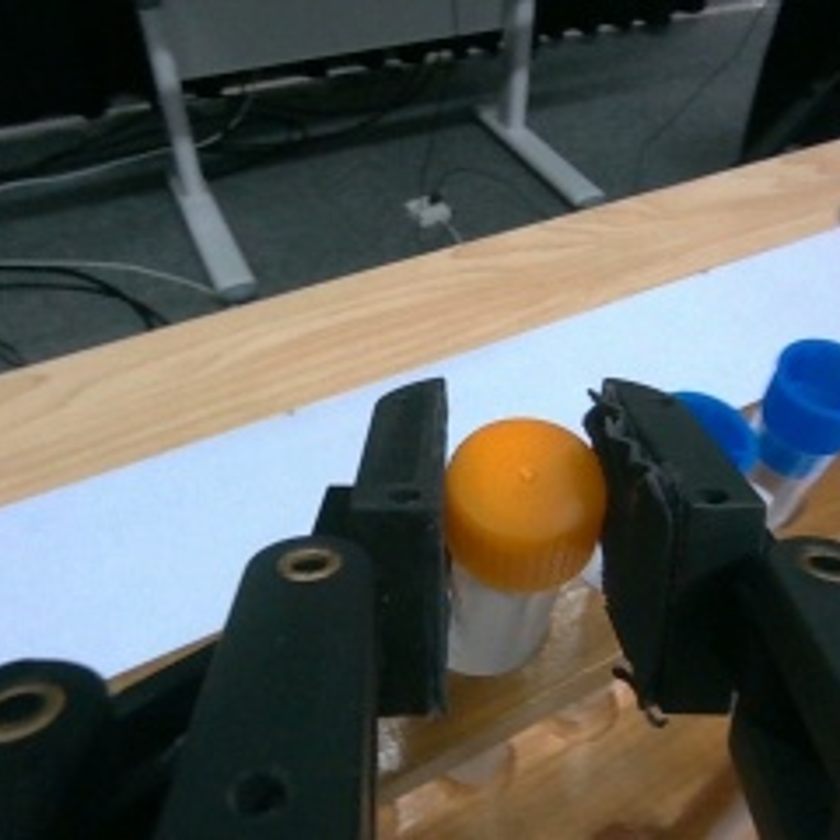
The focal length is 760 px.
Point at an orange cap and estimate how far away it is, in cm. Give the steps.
Location: (526, 484)
Endpoints: (525, 421), (525, 589)
Size in the image = 589 − 421 = 168 px
Physical size ≈ 2.1 cm
Depth = focal length × physical size ÷ size in the image = 760 × 2.1 ÷ 168 = 9.5 cm
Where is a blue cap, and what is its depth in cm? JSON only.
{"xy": [824, 393], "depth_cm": 11.4}
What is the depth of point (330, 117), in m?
1.828
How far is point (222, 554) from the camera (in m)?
0.233
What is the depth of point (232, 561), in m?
0.231
